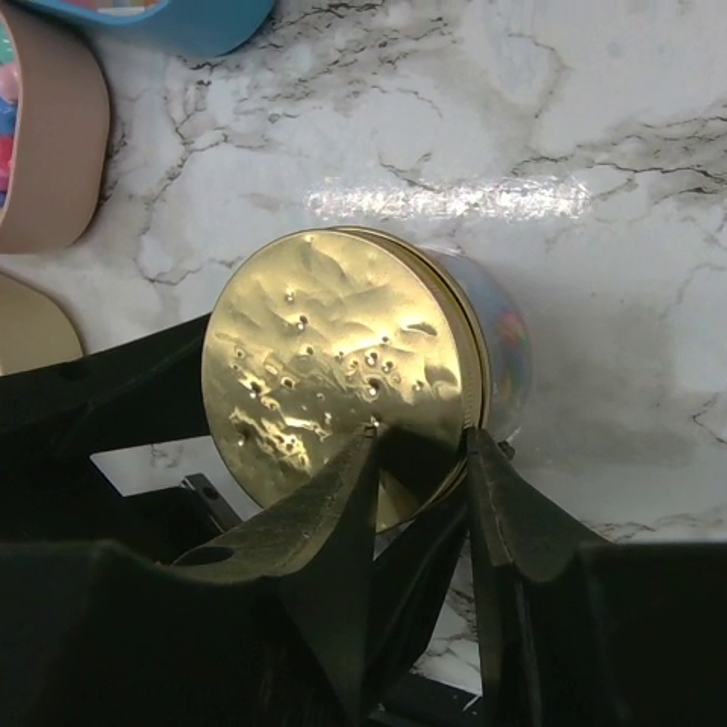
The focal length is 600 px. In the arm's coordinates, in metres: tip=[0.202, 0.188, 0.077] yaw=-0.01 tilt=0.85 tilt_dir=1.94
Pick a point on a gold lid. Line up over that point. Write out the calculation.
Gold lid: pixel (333, 336)
Going straight down, the gripper lands at: (423, 445)
Offset right in the image: about -0.022 m
Offset up in the image: about 0.027 m
Image right, in the arm's axes = (cos(yaw), sin(yaw)) = (cos(-0.01), sin(-0.01)) = (1.000, -0.010)
Image up, in the arm's axes = (-sin(yaw), cos(yaw)) = (0.010, 1.000)
Move = offset right * image right + offset up * image up = -0.022 * (1.000, -0.010) + 0.027 * (0.010, 1.000) = (-0.022, 0.027) m
Goal = tip + move = (0.202, 0.188) + (-0.022, 0.027) = (0.180, 0.215) m
Length of the move = sqrt((-0.022)^2 + 0.027^2) = 0.035 m
Lined up before the move (within 0.02 m)? 0.035 >= 0.02, so no
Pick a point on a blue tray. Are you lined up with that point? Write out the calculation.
Blue tray: pixel (182, 26)
Going straight down, the gripper lands at: (423, 445)
Offset right in the image: about -0.099 m
Offset up in the image: about 0.130 m
Image right, in the arm's axes = (cos(yaw), sin(yaw)) = (cos(-0.01), sin(-0.01)) = (1.000, -0.010)
Image up, in the arm's axes = (-sin(yaw), cos(yaw)) = (0.010, 1.000)
Move = offset right * image right + offset up * image up = -0.099 * (1.000, -0.010) + 0.130 * (0.010, 1.000) = (-0.098, 0.131) m
Goal = tip + move = (0.202, 0.188) + (-0.098, 0.131) = (0.104, 0.319) m
Length of the move = sqrt((-0.098)^2 + 0.131^2) = 0.164 m
Lined up (within 0.02 m)? 0.164 >= 0.02, so no
